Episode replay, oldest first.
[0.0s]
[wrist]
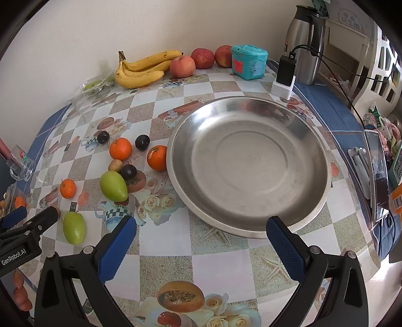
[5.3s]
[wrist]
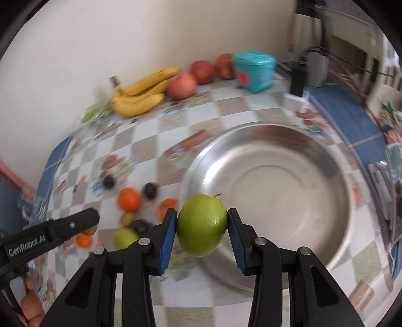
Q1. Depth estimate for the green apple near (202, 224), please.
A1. Approx. 3.8in

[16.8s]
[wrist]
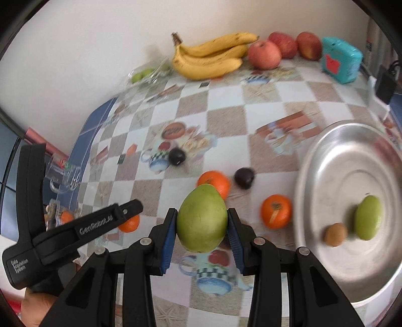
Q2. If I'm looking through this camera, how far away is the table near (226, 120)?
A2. Approx. 9.2in

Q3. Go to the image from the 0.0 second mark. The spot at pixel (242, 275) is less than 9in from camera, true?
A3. Yep

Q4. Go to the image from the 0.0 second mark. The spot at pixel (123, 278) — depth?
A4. Approx. 5.6in

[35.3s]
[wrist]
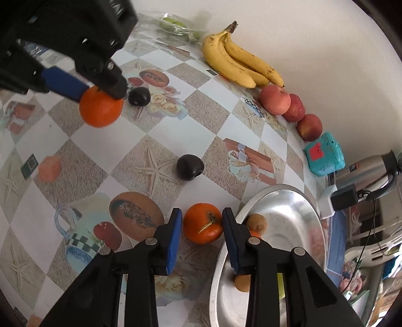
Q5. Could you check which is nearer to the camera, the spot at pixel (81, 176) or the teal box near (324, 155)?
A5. The spot at pixel (81, 176)

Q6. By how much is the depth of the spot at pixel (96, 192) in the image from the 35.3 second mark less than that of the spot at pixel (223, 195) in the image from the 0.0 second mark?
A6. 3.1in

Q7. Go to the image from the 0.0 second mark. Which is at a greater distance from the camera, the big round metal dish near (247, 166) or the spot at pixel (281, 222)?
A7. The big round metal dish near (247, 166)

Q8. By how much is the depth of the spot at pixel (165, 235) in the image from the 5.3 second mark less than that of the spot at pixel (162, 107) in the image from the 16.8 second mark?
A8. 9.1in

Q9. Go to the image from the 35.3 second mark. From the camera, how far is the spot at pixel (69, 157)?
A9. Approx. 4.3in

